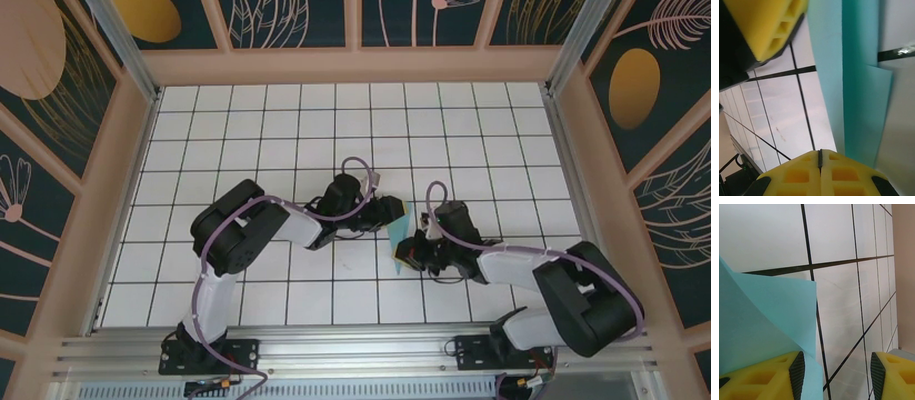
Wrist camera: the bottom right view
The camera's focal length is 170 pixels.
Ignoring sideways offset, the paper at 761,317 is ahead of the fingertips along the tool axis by 0.6 cm.
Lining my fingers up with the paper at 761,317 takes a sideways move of 4.0 cm to the left.
